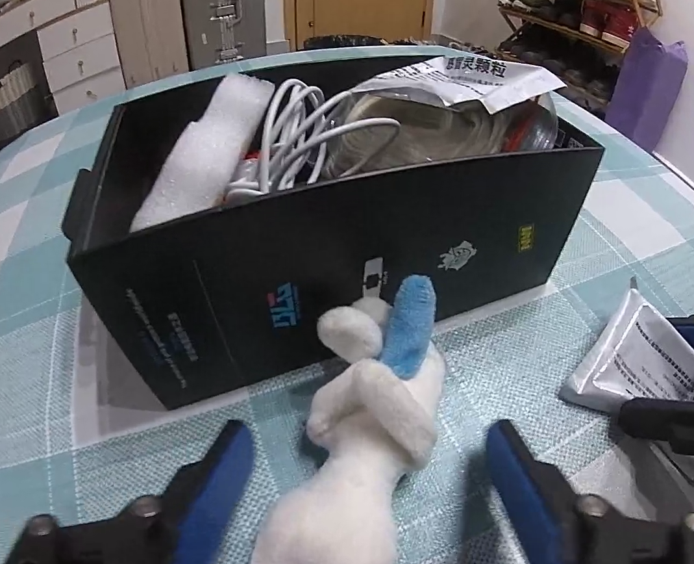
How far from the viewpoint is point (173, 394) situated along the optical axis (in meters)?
0.122

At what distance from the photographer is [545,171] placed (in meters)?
0.119

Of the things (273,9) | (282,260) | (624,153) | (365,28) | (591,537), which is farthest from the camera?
(365,28)

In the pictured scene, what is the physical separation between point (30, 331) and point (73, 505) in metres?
0.097

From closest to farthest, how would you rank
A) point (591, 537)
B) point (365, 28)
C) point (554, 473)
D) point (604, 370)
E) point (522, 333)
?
point (591, 537), point (554, 473), point (604, 370), point (522, 333), point (365, 28)

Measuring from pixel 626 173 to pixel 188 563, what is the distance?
0.369m

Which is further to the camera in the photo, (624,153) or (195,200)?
(624,153)

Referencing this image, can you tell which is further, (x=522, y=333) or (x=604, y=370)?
(x=522, y=333)

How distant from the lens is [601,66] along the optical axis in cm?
114.0

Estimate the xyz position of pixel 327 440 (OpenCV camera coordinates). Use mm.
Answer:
(-6, 45, 108)

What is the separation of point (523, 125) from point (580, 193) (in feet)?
0.116

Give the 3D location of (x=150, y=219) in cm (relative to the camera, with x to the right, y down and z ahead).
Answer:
(-6.2, -2.0, 11.4)

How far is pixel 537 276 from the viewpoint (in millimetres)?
165

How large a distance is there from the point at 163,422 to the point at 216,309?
5.5 centimetres

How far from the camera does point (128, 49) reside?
4.257 ft

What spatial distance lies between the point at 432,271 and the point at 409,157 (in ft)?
0.167

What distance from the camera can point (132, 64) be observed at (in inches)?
53.31

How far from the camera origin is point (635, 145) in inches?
12.45

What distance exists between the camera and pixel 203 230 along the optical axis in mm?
88

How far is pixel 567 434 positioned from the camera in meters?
0.121

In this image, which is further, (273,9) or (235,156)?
(273,9)

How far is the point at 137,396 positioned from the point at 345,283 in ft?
0.295

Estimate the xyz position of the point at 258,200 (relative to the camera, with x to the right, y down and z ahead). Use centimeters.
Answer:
(-2.0, -1.9, 8.9)
